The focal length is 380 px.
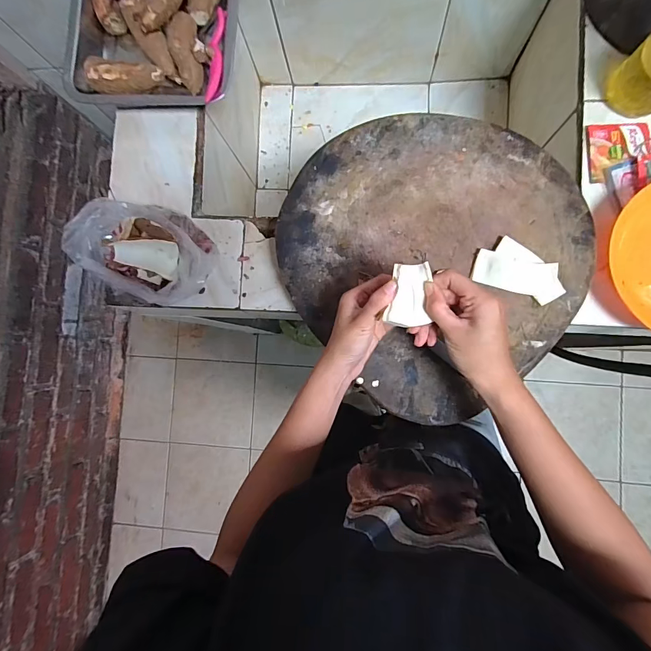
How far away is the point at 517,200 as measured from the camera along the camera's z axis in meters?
0.445

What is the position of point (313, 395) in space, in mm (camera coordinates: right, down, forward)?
(-12, 68, 368)

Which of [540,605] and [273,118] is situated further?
[273,118]

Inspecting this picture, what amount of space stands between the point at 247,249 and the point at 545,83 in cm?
54.5

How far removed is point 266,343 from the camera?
1300 millimetres

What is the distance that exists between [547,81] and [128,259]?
68.4cm

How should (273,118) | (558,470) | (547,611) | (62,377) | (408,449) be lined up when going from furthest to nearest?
(62,377) > (273,118) > (408,449) > (558,470) > (547,611)

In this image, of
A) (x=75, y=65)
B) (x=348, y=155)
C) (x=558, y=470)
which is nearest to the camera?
(x=558, y=470)

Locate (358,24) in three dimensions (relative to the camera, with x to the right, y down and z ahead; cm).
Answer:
(5.9, -53.5, 66.7)

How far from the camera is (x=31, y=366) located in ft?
3.093

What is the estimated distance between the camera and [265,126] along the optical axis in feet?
2.737

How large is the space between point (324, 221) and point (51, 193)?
3.045 feet

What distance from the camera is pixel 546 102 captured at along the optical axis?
0.598m

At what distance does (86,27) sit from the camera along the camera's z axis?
54.0 centimetres

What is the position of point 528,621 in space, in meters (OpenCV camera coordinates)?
(0.109, 0.159, 0.202)

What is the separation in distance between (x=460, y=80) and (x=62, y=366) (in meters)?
1.207

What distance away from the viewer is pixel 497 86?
2.539 ft

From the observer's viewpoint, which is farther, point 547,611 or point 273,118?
point 273,118

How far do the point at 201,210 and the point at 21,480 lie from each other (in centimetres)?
86.0

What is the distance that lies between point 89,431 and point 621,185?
4.553ft

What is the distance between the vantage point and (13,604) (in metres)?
0.905

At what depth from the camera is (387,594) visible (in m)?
0.209

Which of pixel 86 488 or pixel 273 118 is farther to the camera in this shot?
pixel 86 488
